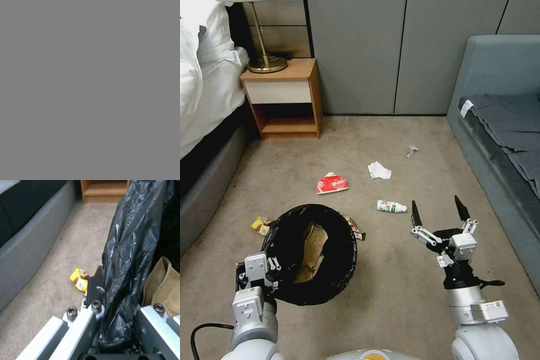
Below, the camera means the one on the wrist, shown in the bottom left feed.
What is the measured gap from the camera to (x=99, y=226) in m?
0.857

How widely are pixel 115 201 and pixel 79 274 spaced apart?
2.286ft

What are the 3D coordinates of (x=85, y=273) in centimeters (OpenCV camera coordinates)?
(-2.1, 1.3, 57.7)

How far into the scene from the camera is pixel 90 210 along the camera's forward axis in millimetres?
1013

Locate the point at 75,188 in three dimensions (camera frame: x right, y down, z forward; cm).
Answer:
(-12.9, -53.4, 106.3)

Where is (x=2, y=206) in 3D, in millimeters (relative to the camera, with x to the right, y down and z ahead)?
(-339, -184, 472)

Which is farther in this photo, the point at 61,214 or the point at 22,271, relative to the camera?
the point at 61,214

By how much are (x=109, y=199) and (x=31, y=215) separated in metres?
0.679

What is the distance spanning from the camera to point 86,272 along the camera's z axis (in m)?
0.578

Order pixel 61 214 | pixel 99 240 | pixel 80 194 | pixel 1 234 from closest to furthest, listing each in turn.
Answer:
pixel 1 234 → pixel 99 240 → pixel 61 214 → pixel 80 194

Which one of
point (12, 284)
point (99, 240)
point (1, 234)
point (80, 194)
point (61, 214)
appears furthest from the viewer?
point (80, 194)

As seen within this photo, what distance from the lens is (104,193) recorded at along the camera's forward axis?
1031 mm

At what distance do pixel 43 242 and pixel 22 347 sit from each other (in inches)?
16.43

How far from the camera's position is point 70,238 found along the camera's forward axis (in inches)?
32.25

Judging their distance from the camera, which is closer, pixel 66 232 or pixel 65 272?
pixel 65 272

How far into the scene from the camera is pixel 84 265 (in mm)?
654

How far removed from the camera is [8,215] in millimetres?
500

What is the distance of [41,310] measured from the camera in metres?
0.524

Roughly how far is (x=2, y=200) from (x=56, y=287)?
1.118 feet

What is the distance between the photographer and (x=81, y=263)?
66.6cm

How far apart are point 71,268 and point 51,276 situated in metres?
0.105

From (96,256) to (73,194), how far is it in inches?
23.46

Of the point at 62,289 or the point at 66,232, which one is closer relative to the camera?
the point at 62,289
